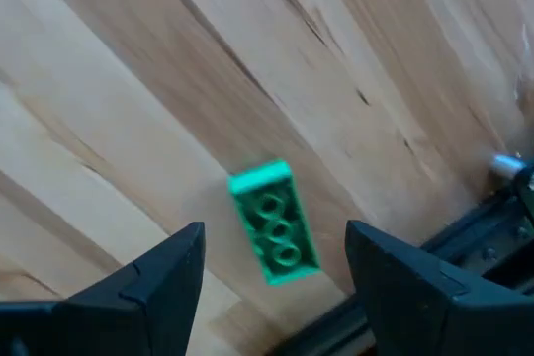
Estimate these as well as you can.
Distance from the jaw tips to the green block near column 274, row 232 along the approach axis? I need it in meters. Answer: Roughly 0.059 m
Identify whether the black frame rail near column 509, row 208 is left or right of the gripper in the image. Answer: Right
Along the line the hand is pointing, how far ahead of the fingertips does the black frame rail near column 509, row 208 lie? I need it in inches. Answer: Roughly 3.1 in
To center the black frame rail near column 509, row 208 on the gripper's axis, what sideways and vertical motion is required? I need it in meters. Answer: 0.148 m to the right / 0.028 m down
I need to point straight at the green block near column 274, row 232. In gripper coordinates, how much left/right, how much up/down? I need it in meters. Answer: 0.004 m to the right / 0.034 m down
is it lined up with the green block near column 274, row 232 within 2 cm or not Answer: Nope
